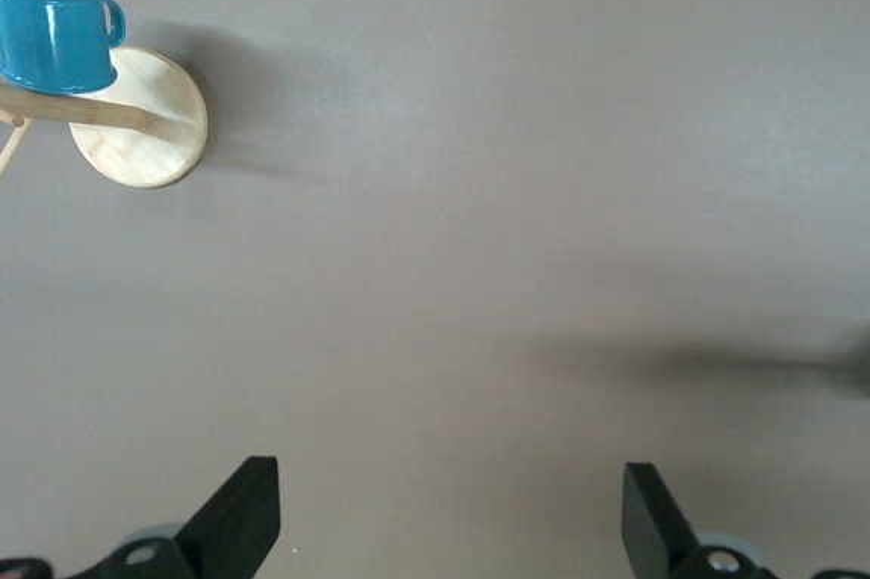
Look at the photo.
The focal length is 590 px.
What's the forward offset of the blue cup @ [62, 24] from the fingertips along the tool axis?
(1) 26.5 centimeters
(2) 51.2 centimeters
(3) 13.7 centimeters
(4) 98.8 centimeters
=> 1
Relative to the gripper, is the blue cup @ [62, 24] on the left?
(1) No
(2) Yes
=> 2
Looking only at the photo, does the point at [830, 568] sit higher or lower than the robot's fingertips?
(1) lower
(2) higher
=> 1
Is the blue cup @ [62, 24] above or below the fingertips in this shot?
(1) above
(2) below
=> 1
